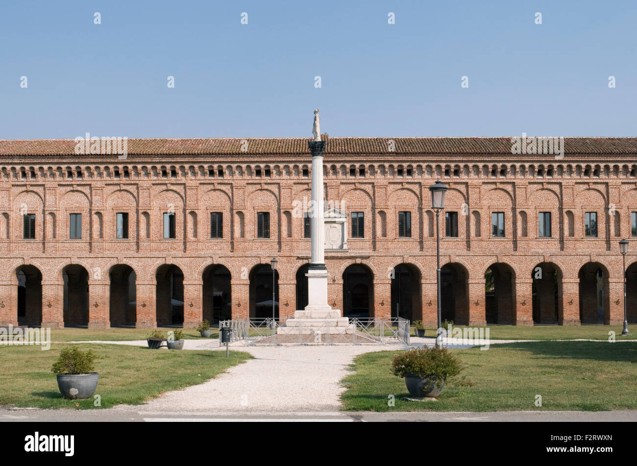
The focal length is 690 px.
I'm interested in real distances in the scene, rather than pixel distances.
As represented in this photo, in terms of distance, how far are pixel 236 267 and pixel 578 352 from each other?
77.3 ft

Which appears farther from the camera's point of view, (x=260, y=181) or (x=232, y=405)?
(x=260, y=181)

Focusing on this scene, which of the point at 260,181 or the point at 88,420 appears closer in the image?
the point at 88,420

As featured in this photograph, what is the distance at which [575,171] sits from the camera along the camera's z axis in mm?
43250

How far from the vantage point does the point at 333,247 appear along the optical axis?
42531 millimetres

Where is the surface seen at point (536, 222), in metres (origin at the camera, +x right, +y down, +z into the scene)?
(13.64, -0.67, 43.31)

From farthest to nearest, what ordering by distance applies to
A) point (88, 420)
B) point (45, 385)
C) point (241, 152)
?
point (241, 152) > point (45, 385) > point (88, 420)

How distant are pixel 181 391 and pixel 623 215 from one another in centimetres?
3562

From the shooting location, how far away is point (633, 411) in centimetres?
1201

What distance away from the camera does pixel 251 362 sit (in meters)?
21.8

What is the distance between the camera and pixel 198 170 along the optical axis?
43.0 metres

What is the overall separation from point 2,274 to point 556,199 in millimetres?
34692

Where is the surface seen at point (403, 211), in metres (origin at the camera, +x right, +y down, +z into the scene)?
(5.32, -1.32, 43.28)

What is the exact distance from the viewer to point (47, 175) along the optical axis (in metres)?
43.2

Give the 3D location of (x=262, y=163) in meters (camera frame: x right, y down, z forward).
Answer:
(-3.47, -4.31, 42.81)

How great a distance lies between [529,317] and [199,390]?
102 ft

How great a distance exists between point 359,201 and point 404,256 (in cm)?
436

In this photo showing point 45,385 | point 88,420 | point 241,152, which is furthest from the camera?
point 241,152

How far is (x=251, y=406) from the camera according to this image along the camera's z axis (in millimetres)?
12914

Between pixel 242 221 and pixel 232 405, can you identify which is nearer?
pixel 232 405

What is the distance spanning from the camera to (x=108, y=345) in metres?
26.8

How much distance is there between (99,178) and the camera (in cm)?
4316

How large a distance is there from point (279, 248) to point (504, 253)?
45.7ft
